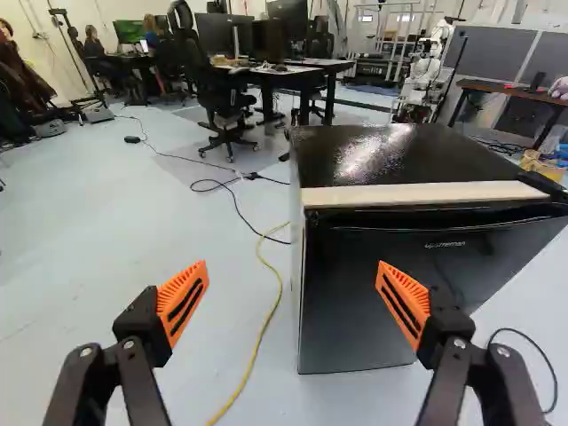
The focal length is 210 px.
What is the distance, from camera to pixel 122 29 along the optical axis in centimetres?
316.2

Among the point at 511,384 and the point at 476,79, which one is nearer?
the point at 511,384

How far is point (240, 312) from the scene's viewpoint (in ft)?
3.226

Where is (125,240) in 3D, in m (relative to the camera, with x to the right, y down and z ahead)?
(-1.074, 0.121, 1.348)

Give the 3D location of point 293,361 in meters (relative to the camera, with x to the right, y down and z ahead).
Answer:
(0.001, 0.552, 0.830)

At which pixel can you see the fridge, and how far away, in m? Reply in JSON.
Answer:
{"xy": [351, 311], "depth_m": 0.487}

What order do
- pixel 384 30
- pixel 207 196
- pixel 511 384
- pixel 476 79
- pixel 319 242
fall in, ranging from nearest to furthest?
pixel 511 384, pixel 319 242, pixel 207 196, pixel 476 79, pixel 384 30

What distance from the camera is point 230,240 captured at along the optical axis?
52.66 inches

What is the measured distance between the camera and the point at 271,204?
1628mm

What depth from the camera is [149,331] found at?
0.358 feet

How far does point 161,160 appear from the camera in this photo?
2.237 metres

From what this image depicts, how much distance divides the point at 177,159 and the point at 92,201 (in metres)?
0.844

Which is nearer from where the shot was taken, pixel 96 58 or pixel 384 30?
pixel 96 58

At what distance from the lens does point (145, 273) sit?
115.3 cm

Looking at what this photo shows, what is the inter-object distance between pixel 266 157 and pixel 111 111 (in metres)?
3.781

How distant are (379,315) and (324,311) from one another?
139 mm

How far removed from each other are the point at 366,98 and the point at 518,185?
16.382 feet

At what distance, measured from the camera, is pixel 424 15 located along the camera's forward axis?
4.580m
